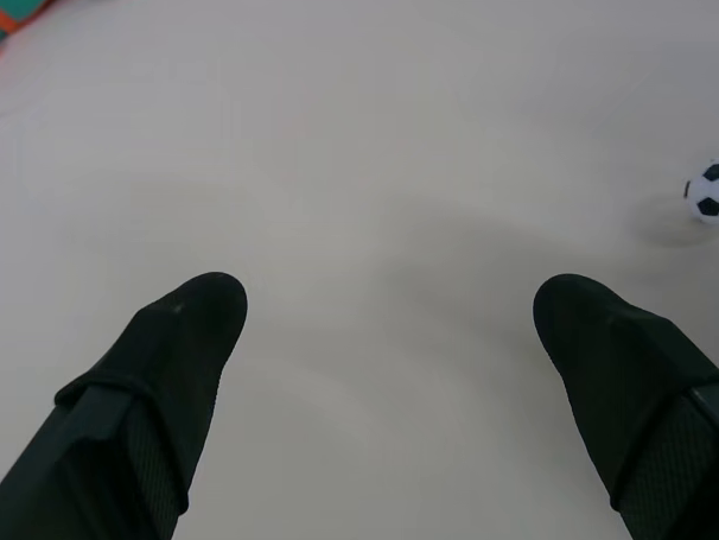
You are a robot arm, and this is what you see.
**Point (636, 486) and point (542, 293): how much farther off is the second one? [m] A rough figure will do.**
Around 0.03 m.

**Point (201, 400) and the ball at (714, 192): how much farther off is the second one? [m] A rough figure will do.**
Around 0.08 m.

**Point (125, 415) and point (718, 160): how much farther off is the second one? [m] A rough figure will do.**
Around 0.10 m.

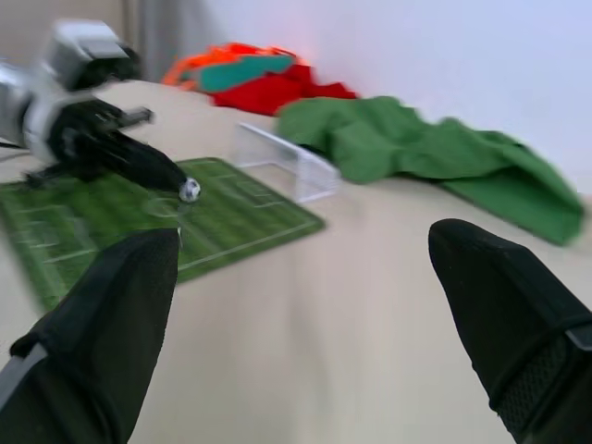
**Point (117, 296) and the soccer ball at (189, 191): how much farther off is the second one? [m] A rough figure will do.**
Around 0.24 m.

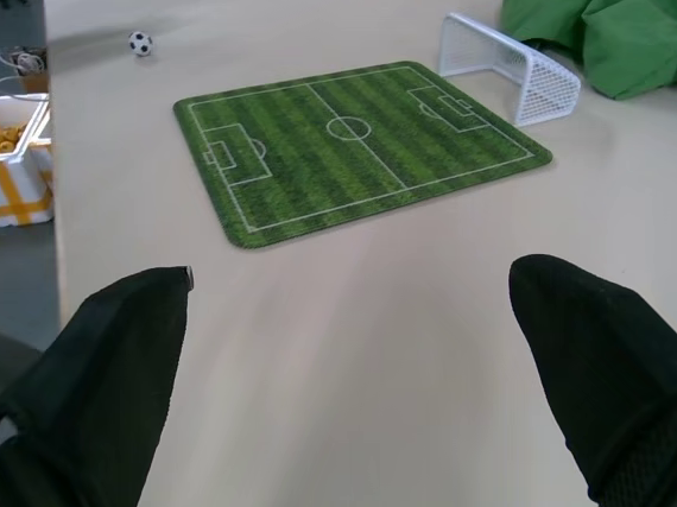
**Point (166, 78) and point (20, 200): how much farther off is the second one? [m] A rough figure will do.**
Around 0.89 m.

